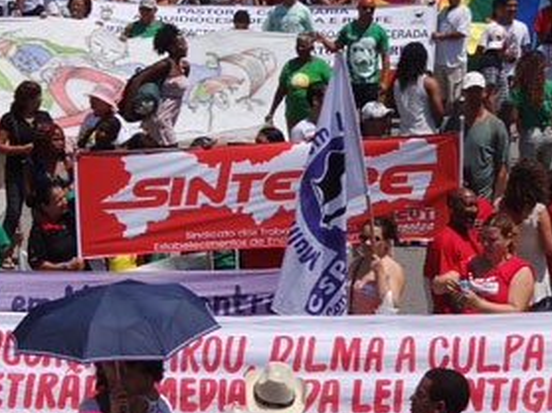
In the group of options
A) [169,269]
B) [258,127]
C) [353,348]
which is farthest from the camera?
[258,127]

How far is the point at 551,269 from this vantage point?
1308 centimetres

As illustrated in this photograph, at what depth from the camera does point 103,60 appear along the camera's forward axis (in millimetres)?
21447

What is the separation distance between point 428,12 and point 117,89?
403 cm

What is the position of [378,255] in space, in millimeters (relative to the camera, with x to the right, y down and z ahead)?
(509, 245, 12265)

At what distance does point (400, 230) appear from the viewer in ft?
49.7

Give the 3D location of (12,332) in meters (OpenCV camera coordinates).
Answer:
(-1.08, 0.52, 10.20)

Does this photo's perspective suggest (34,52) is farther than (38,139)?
Yes

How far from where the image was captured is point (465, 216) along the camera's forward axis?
12.4 m

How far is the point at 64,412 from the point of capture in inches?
430

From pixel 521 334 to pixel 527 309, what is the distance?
1.17 meters

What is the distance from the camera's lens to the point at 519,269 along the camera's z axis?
1187 cm

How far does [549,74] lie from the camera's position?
2020 cm

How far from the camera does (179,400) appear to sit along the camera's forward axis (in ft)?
36.2

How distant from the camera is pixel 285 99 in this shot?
19.5 meters

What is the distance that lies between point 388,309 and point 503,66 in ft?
31.4

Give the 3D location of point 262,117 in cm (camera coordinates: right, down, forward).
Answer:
(-12, -76, 2104)

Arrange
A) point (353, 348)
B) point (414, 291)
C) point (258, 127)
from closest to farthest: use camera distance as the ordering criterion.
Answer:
point (353, 348) → point (414, 291) → point (258, 127)

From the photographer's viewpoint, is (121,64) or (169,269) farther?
(121,64)

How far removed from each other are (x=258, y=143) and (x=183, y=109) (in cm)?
618

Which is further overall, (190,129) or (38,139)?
(190,129)

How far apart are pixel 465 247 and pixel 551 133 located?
20.3 ft

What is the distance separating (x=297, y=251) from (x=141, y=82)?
7465 millimetres
